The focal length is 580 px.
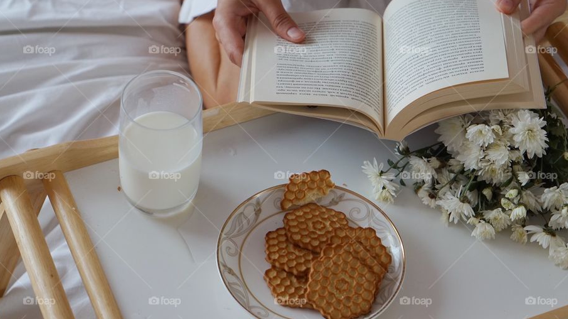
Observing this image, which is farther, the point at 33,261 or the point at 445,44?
the point at 445,44

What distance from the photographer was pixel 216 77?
121cm

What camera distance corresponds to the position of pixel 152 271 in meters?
0.80

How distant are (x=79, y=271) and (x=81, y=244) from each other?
38mm

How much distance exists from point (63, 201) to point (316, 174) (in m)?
0.37

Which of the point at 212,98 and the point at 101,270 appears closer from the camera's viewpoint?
the point at 101,270

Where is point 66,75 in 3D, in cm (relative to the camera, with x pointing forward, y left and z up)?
(116, 44, 17)

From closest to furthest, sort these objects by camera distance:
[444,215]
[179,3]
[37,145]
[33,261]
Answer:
1. [33,261]
2. [444,215]
3. [37,145]
4. [179,3]

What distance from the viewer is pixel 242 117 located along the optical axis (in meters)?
1.00

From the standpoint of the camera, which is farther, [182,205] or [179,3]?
[179,3]

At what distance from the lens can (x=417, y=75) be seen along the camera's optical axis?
2.92 feet

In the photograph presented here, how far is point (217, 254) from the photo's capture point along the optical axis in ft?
2.59

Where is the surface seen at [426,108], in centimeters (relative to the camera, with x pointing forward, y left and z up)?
(88, -22, 8)

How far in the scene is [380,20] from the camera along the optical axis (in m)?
1.03

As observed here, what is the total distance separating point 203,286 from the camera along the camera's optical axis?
0.80 m

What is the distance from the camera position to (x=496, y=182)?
2.88ft

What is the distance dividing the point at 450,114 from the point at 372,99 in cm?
12

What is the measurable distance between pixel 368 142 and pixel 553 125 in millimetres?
291

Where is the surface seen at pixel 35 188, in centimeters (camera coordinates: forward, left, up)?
(87, 37, -4)

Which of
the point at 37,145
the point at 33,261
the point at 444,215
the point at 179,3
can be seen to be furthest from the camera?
the point at 179,3

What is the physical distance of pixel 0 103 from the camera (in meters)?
1.11

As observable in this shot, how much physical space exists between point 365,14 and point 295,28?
133 mm

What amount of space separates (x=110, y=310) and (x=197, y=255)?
0.14 meters
